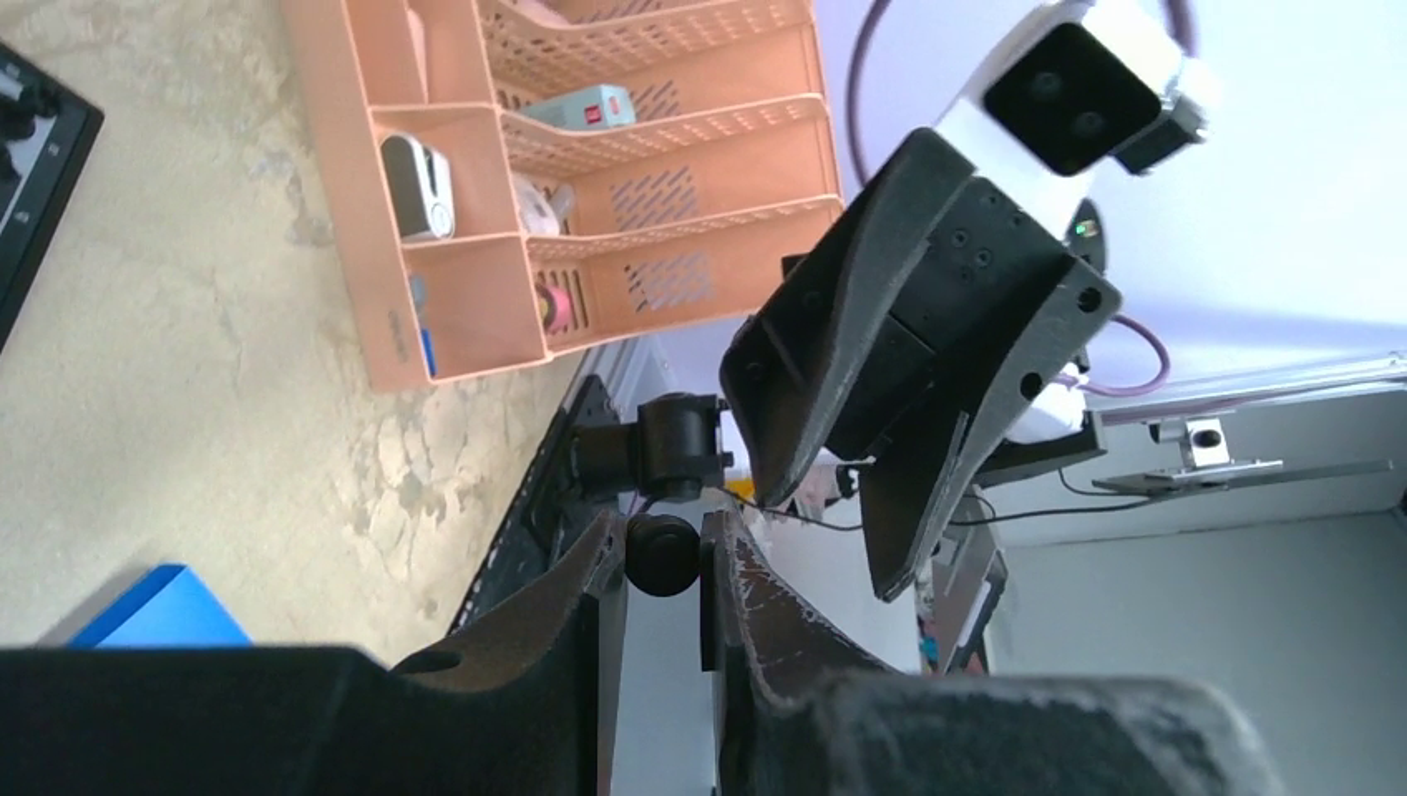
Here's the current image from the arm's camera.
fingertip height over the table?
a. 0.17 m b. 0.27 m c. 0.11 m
b
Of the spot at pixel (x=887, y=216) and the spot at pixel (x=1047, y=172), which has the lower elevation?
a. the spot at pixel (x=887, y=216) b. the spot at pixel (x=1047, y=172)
a
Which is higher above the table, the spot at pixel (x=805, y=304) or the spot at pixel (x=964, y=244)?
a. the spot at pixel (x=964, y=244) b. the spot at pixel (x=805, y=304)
a
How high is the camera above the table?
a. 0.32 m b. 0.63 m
a
